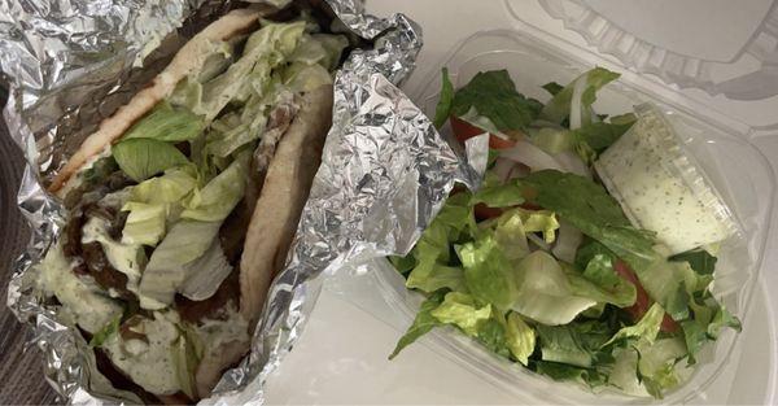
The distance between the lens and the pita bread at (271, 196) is 54.9 centimeters.
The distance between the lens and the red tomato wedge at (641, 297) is 60.9 centimeters.
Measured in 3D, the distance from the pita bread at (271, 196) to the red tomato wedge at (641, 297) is 18.3 centimeters.
